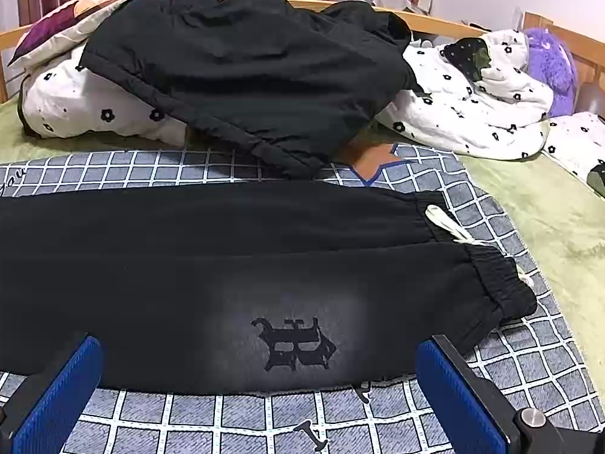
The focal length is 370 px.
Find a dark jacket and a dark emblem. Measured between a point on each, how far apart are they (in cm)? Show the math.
Dark jacket: pixel (252, 74), depth ≈ 52.9 cm
Dark emblem: pixel (294, 343), depth ≈ 31.1 cm
Difference in the image plane ≈ 33.7 cm
Depth difference = 52.9 - 31.1 = 21.8 cm
Straight-line distance = √(difference in the image plane² + depth difference²) = √(33.7² + 21.8²) = 40.1 cm
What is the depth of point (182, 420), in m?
0.26
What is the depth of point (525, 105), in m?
0.80
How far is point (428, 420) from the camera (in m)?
0.26
